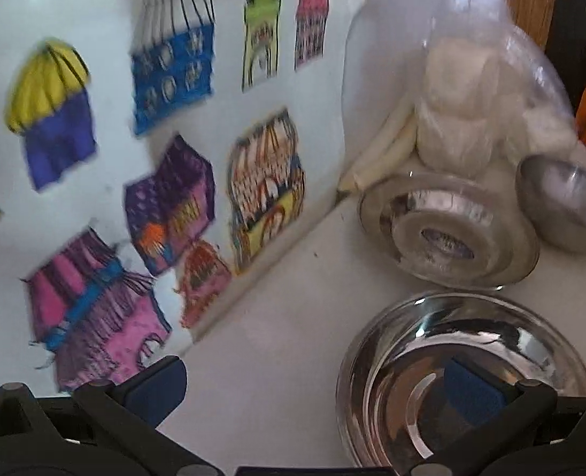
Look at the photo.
Between the surface at (x=303, y=47) and the surface at (x=510, y=186), the distance is 27.3 centimeters.
The surface at (x=17, y=261) sits 13.3 centimeters from the camera.
The scene depth at the surface at (x=303, y=47) is 24.2 centimeters.
The camera is separated from the surface at (x=510, y=186) by 38.2 centimeters.
The surface at (x=116, y=301) has a depth from the camera of 19.0 centimeters.
